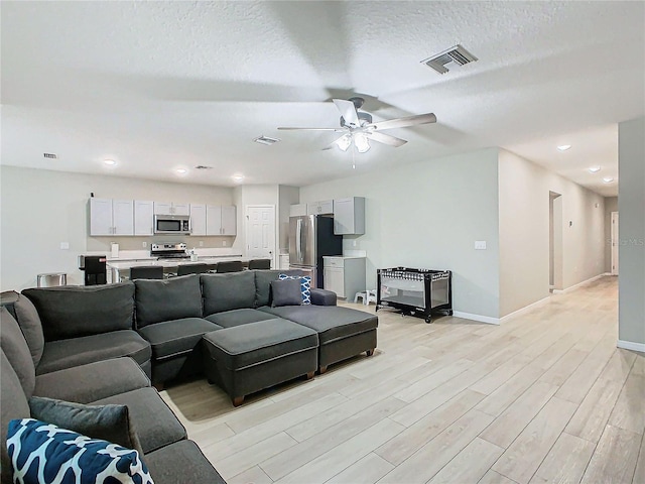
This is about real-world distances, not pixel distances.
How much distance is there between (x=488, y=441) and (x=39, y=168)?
774 centimetres

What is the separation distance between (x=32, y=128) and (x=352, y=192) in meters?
5.11

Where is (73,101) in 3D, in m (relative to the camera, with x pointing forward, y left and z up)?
(3.06, 2.34, 1.32)

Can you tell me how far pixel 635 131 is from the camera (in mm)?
3664

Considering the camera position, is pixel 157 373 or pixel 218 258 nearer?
pixel 157 373

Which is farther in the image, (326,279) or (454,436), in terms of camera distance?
(326,279)

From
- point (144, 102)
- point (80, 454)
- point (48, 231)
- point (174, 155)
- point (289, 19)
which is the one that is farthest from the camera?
point (48, 231)

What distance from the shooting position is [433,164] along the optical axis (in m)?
5.48

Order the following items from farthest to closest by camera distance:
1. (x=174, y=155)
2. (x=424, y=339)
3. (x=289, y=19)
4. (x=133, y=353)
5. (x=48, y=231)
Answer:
(x=48, y=231) > (x=174, y=155) > (x=424, y=339) > (x=133, y=353) > (x=289, y=19)

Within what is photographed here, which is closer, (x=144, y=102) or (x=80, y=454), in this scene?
(x=80, y=454)

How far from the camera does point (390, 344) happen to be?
155 inches

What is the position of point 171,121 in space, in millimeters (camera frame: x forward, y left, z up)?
(3621, 1667, 1333)

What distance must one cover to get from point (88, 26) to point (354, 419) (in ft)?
10.2

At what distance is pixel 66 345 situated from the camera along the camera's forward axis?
8.30ft

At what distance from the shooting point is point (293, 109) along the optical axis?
3.29 meters

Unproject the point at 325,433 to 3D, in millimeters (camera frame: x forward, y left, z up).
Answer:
(2199, -17, -1284)

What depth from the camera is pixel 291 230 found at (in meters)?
7.43

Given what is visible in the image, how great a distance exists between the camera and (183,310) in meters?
3.38

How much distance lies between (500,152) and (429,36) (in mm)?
3242

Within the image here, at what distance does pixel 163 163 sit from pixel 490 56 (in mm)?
5121

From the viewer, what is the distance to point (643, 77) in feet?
8.82

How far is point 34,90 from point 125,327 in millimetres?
2209

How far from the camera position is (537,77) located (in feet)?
8.82
